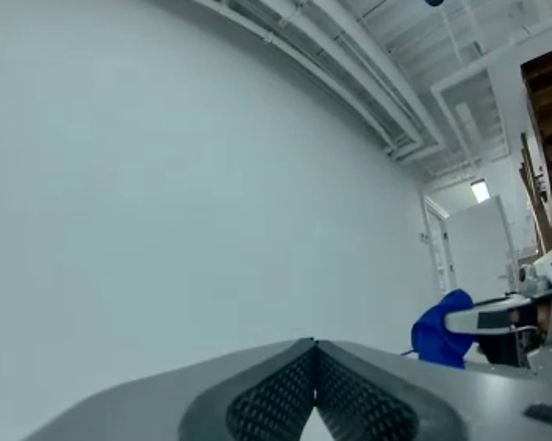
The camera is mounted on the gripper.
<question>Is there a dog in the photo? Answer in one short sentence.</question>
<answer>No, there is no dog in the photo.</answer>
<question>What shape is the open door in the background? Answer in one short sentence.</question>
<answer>The door is rectangular.</answer>
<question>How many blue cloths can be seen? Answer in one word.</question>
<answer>One</answer>
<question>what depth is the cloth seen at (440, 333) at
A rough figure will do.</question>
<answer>Looks like 0.23 m.</answer>
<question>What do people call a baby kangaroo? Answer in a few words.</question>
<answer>A joey</answer>
